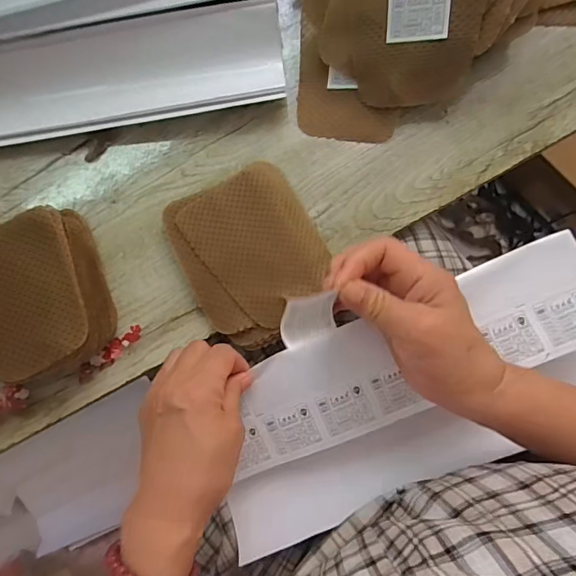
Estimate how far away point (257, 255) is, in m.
0.381
